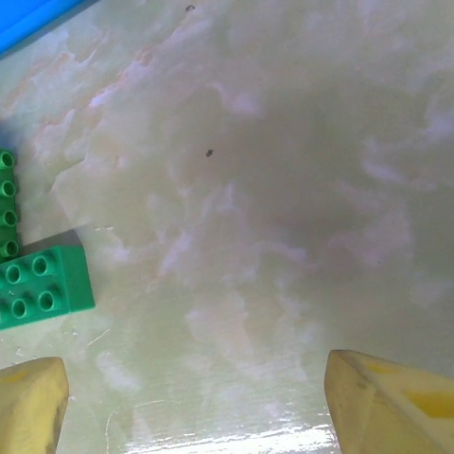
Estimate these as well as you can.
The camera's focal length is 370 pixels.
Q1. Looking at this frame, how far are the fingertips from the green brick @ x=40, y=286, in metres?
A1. 0.105 m.

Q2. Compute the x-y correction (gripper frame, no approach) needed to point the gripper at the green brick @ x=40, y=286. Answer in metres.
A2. 0.071 m to the left / 0.024 m down.

